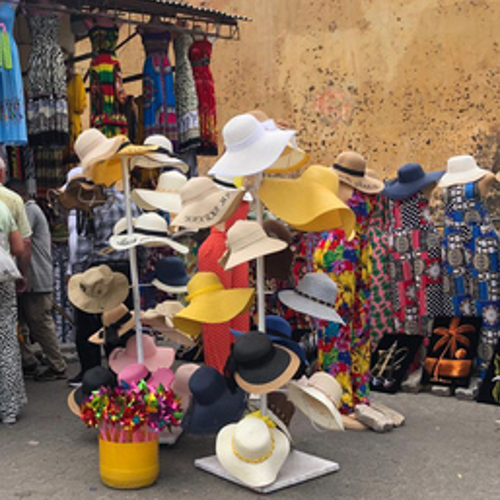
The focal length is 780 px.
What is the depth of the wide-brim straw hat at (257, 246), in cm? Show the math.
Opposite edges: (221, 264), (286, 241)
True size ≈ 31.5 cm
Size in pixels = √((286 - 221)² + (264 - 241)²) = 69 px
Distance = focal length · true size / size in pixels = 780 · 31.5 / 69 = 356.1 cm
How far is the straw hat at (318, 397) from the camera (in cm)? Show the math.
Opposite edges: (285, 391), (342, 391)
True size ≈ 27.2 cm
Size in pixels = 342 - 285 = 57 px
Distance = focal length · true size / size in pixels = 780 · 27.2 / 57 = 372.2 cm
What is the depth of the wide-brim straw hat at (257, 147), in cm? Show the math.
Opposite edges: (250, 113), (224, 180)
True size ≈ 33.4 cm
Size in pixels = √((250 - 224)² + (180 - 113)²) = 72 px
Distance = focal length · true size / size in pixels = 780 · 33.4 / 72 = 361.8 cm
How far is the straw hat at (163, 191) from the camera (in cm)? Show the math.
Opposite edges: (132, 191), (180, 191)
True size ≈ 27.9 cm
Size in pixels = 180 - 132 = 48 px
Distance = focal length · true size / size in pixels = 780 · 27.9 / 48 = 453.4 cm
